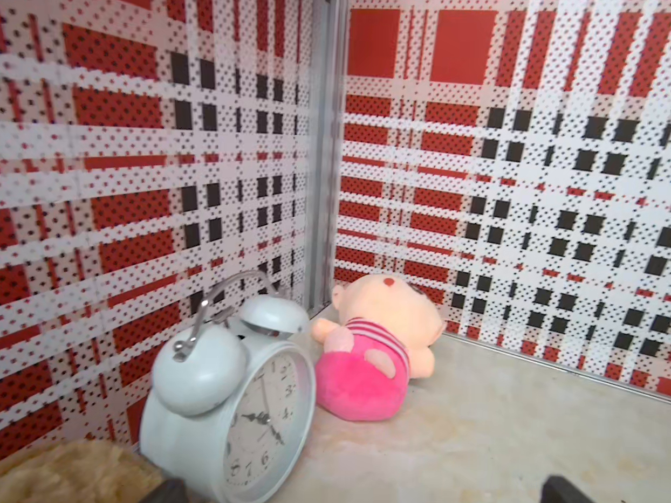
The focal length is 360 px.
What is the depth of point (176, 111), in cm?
31.2
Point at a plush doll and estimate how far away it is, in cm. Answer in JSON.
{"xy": [375, 349], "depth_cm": 31.9}
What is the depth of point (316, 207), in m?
0.537
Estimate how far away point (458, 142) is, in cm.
47.2
